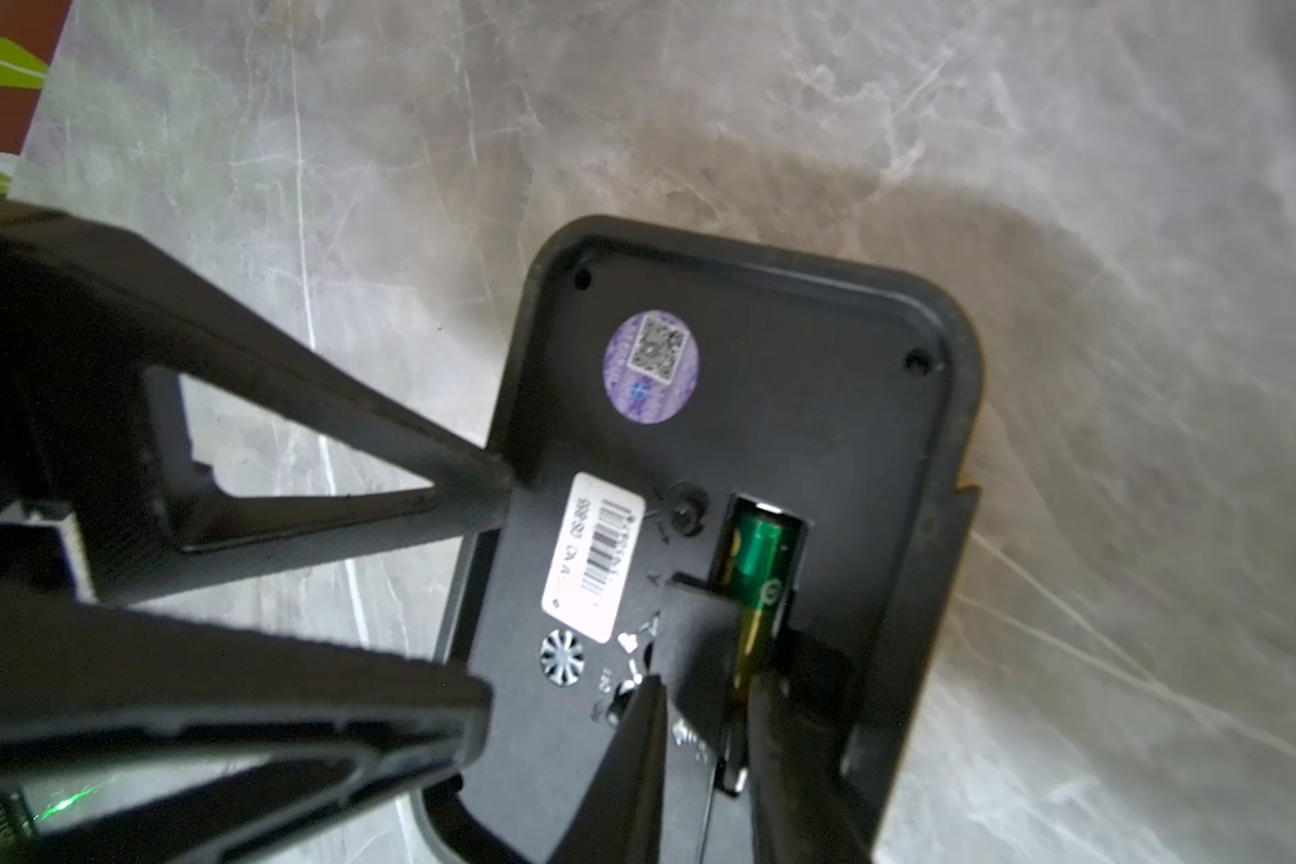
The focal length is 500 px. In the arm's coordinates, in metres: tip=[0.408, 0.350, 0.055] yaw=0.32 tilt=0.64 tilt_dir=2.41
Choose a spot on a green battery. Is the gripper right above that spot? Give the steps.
Green battery: pixel (762, 531)
Going straight down, the gripper lands at: (708, 699)
Error right in the picture ~ 0.009 m
Error up in the picture ~ 0.030 m
Picture right, in the arm's axes = (cos(yaw), sin(yaw)) = (cos(0.32), sin(0.32)) = (0.949, 0.315)
Picture up, in the arm's axes = (-sin(yaw), cos(yaw)) = (-0.315, 0.949)
Move = error right * picture right + error up * picture up = 0.009 * (0.949, 0.315) + 0.030 * (-0.315, 0.949) = (-0.001, 0.031) m
Target = tip + move = (0.408, 0.350) + (-0.001, 0.031) = (0.407, 0.381) m
Distance to move = sqrt((-0.001)**2 + 0.031**2) = 0.031 m
Lined up (within 0.02 m)? 0.031 >= 0.02, so no
